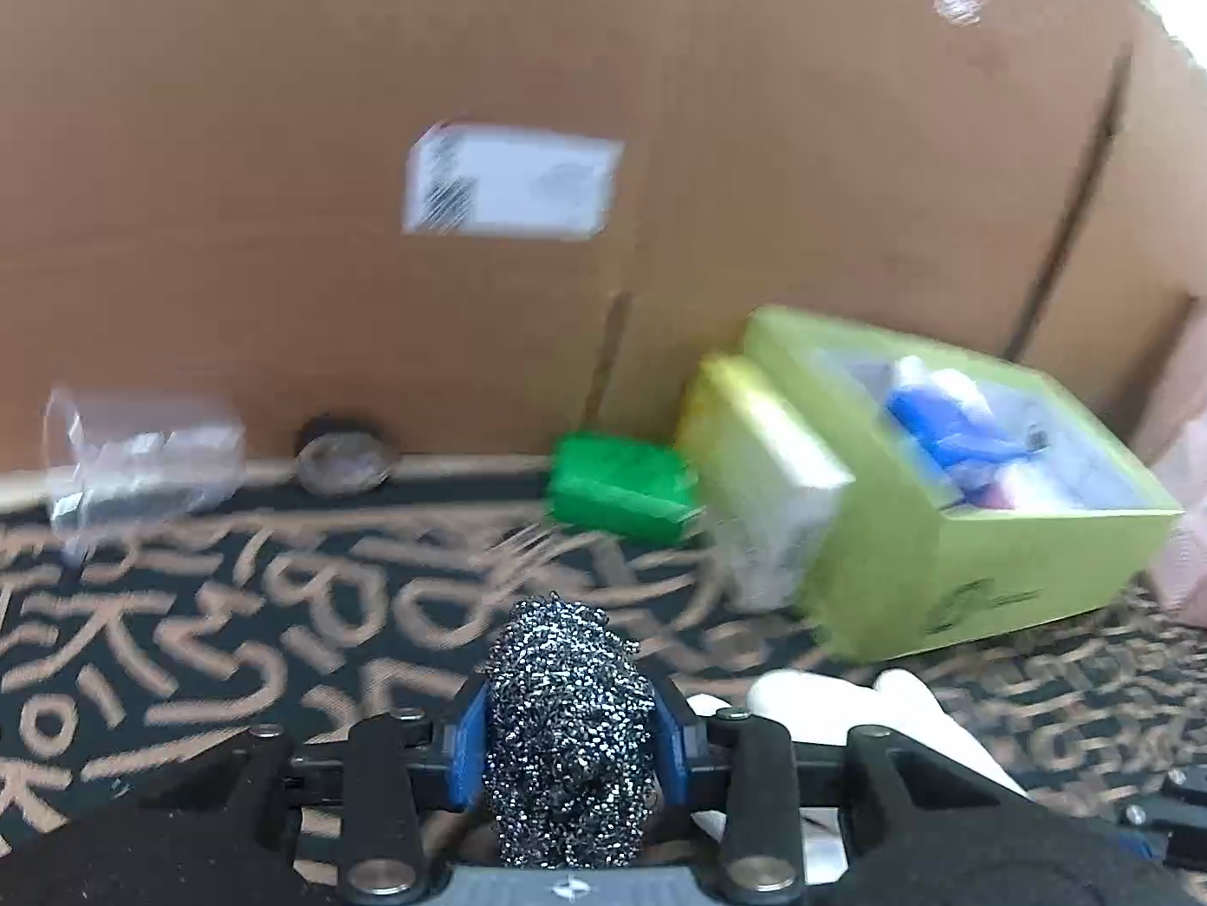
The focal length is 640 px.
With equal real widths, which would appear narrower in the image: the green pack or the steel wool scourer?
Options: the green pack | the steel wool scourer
the green pack
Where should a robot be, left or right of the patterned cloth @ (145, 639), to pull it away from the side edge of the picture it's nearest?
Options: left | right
right
